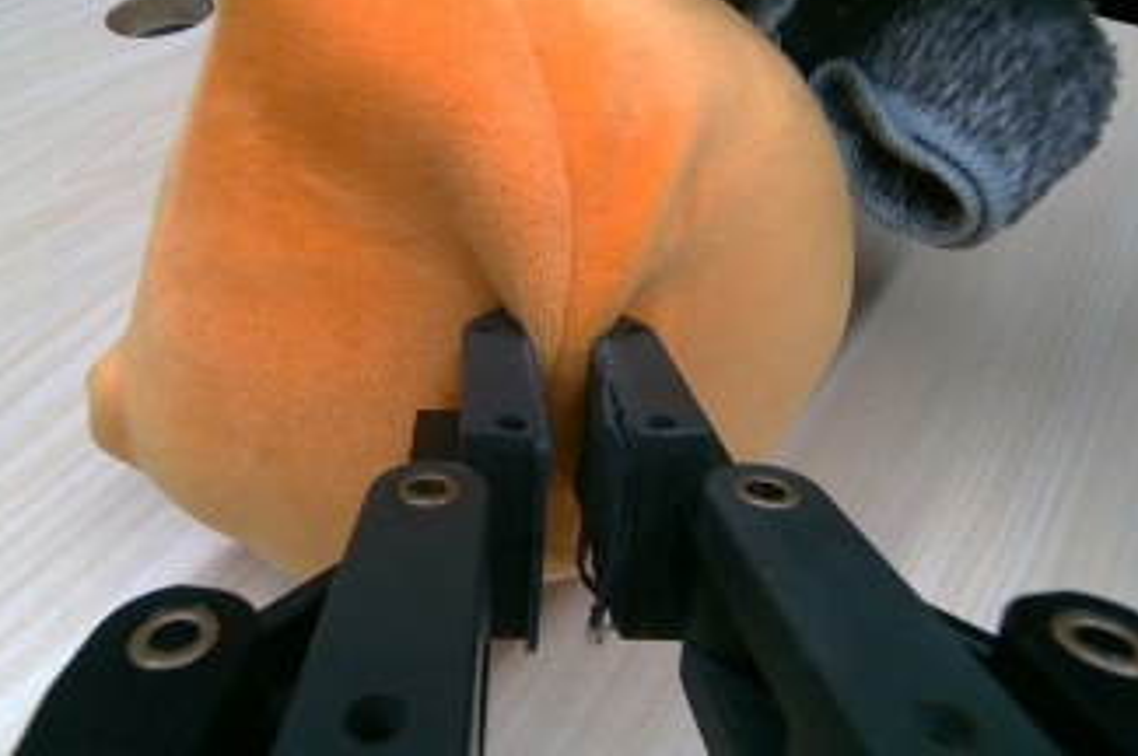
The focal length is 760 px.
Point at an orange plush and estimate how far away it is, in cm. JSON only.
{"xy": [498, 127], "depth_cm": 8.9}
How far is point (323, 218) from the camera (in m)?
0.10
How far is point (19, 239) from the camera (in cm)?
24.5
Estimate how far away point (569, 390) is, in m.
0.10
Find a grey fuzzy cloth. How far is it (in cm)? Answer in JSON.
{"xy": [968, 99], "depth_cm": 13.5}
